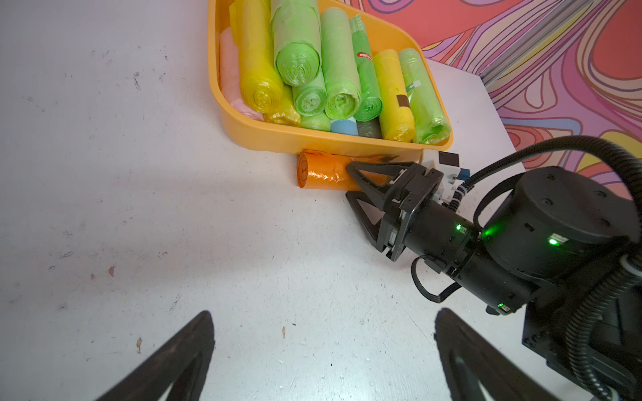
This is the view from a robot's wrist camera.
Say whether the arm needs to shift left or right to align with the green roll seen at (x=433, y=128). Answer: Right
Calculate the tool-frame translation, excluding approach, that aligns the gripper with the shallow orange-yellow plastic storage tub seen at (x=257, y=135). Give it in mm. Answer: Left by 68 mm, up by 36 mm
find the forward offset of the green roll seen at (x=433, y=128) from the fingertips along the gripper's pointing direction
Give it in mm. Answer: Approximately 258 mm
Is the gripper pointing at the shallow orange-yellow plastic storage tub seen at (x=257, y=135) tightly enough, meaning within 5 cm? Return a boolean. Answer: False
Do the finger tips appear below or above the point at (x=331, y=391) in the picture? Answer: Above
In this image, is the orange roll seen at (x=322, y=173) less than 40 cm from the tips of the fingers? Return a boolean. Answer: True
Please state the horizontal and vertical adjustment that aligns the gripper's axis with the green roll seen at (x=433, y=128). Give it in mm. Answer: Right by 156 mm, up by 26 mm
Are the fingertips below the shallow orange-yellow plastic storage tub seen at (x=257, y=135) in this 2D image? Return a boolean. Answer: True
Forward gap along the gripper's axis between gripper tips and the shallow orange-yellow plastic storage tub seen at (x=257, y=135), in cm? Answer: Approximately 17.5 cm
